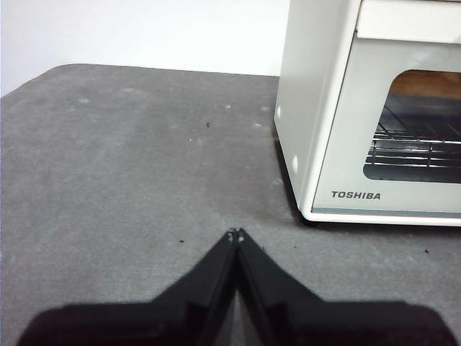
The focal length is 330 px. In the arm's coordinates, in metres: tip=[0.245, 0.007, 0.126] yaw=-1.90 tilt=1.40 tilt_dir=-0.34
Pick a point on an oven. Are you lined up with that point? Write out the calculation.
Oven: pixel (374, 116)
Where the gripper would land if it went straight down: below the image
Error right in the image ≈ 0.095 m
Error up in the image ≈ 0.127 m
Image right, in the arm's axes = (cos(yaw), sin(yaw)) = (cos(-1.90), sin(-1.90)) = (-0.323, -0.946)
Image up, in the arm's axes = (-sin(yaw), cos(yaw)) = (0.946, -0.323)
Move = error right × image right + error up × image up = 0.095 × (-0.323, -0.946) + 0.127 × (0.946, -0.323) = (0.089, -0.131) m
Goal = tip + move = (0.245, 0.007) + (0.089, -0.131) = (0.334, -0.124) m
Length of the move = √(0.089² + (-0.131)²) = 0.158 m
Lined up (within 0.02 m)? 0.158 ≥ 0.02, so no
